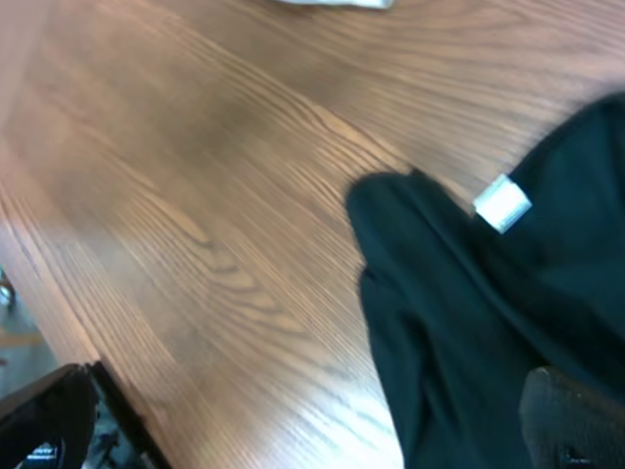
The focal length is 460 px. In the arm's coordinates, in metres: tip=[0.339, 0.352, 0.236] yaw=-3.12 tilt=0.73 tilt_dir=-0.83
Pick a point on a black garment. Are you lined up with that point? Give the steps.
Black garment: at (611, 293)
Where the gripper would land if lowered vertically: (490, 309)
Gap right in the image ≈ 0.065 m
Gap up in the image ≈ 0.014 m
Image right, in the arm's axes = (cos(yaw), sin(yaw)) = (cos(-3.12), sin(-3.12)) = (-1.000, -0.022)
Image up, in the arm's axes = (-sin(yaw), cos(yaw)) = (0.022, -1.000)
Move = gap right × image right + gap up × image up = 0.065 × (-1.000, -0.022) + 0.014 × (0.022, -1.000) = (-0.065, -0.015) m
New position = tip + move = (0.339, 0.352) + (-0.065, -0.015) = (0.274, 0.337) m
Length of the move = √((-0.065)² + (-0.015)²) = 0.067 m
Lined up (within 0.02 m)? 0.067 ≥ 0.02, so no
